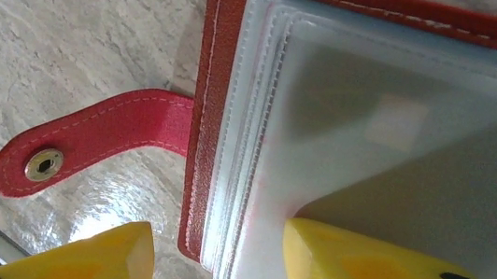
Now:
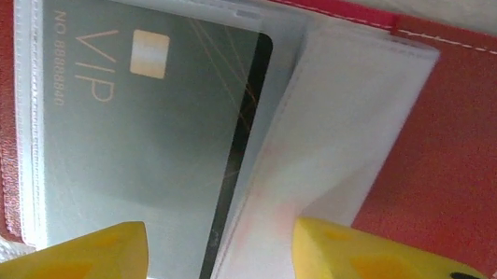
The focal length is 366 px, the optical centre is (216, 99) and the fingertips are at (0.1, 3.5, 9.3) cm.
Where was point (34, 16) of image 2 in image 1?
[261, 60]
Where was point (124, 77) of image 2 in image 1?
[355, 142]
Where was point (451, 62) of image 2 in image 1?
out of view
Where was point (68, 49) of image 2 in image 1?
[293, 102]
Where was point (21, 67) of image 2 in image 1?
[233, 107]
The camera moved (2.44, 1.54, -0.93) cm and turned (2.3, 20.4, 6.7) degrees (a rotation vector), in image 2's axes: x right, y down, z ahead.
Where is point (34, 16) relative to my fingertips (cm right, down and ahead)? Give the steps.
Same point in image 1: (261, 60)
Lens distortion: small
With the camera's turn undone = (261, 60) rotated by (-2.3, -20.4, -6.7) degrees = (125, 77)
Parallax in x = 125 - 34 = 91 px
Pixels from centre = 125 - 216 = -91 px
Depth = (focal length · move right - pixels from centre · move ahead) / parallax = (366 · 2.44 - (-91) · (-0.93)) / 91 = (893.04 - 84.63) / 91 = 808.41 / 91 = 8.9 cm
Right of the camera = (x - centre x) · depth / focal length = (34 - 216) · 8.9 / 366 = -4.4 cm
Down from the camera = (y - centre y) · depth / focal length = (16 - 99) · 8.9 / 366 = -2.0 cm
Offset = (right, down, depth) - fingertips = (-4.4, -2.0, 8.9) - (0.1, 3.5, 9.3) = (-4.5, -5.5, -0.4) cm
Between the fingers? no
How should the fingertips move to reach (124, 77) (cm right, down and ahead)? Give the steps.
Same point in image 1: (355, 142)
Lens distortion: small
With the camera's turn undone = (355, 142) rotated by (-2.3, -20.4, -6.7) degrees = (224, 146)
Parallax in x = 224 - 124 = 100 px
Pixels from centre = 224 - 216 = 8 px
Depth = (focal length · move right - pixels from centre · move ahead) / parallax = (366 · 2.44 - 8 · (-0.93)) / 100 = (893.04 - (-7.44)) / 100 = 900.48 / 100 = 9.0 cm
Right of the camera = (x - centre x) · depth / focal length = (124 - 216) · 9.0 / 366 = -2.3 cm
Down from the camera = (y - centre y) · depth / focal length = (77 - 99) · 9.0 / 366 = -0.5 cm
Offset = (right, down, depth) - fingertips = (-2.3, -0.5, 9.0) - (0.1, 3.5, 9.3) = (-2.4, -4.0, -0.3) cm
Between the fingers? no
